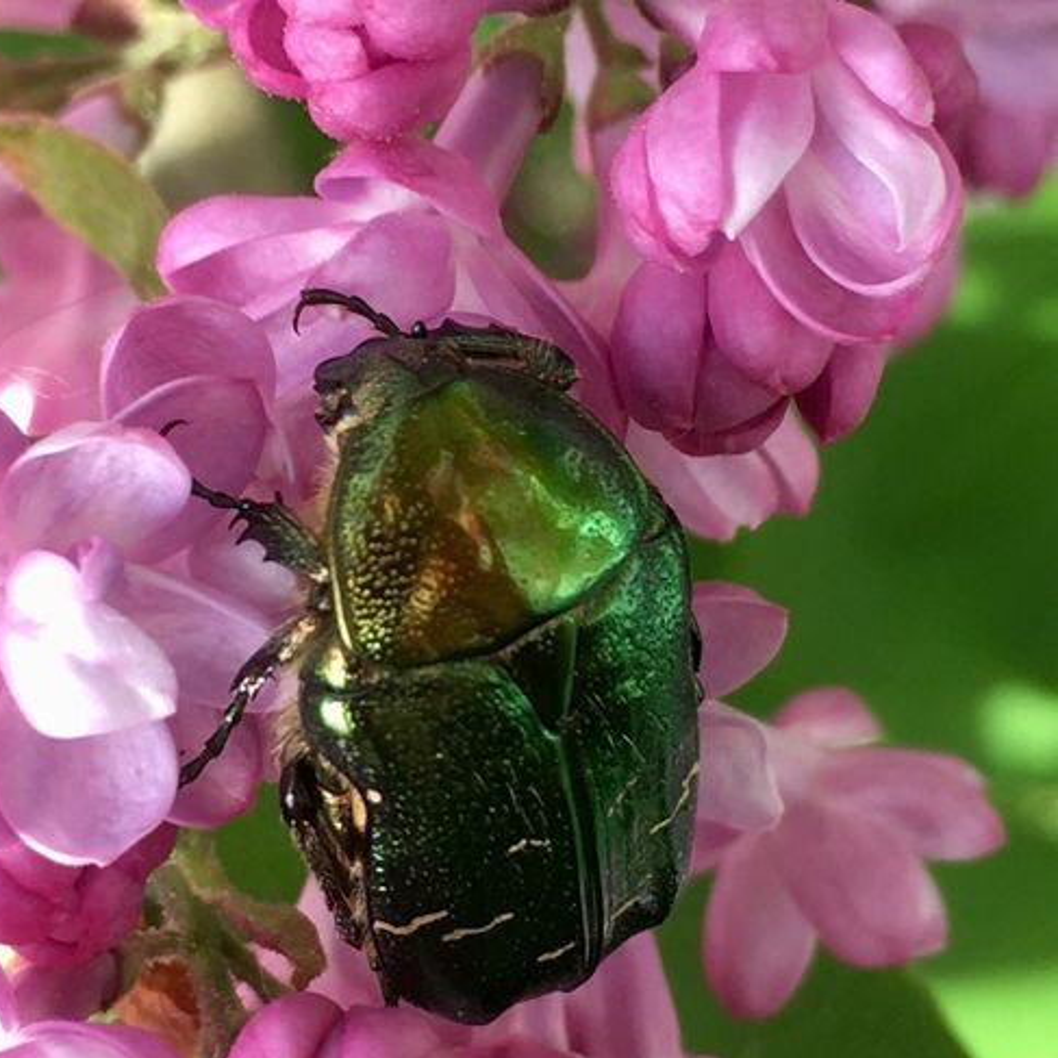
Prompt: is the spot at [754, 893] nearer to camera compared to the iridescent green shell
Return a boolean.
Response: False

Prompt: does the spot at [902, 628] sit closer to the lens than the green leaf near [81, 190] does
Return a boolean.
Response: False

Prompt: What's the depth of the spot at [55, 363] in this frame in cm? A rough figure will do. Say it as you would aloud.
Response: Ten centimetres

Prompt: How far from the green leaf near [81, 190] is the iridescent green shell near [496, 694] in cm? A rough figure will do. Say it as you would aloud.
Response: Two centimetres

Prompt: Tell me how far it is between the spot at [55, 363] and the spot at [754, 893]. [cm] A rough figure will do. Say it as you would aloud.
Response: Three centimetres

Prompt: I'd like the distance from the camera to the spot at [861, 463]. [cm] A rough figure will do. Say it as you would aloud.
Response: Fourteen centimetres

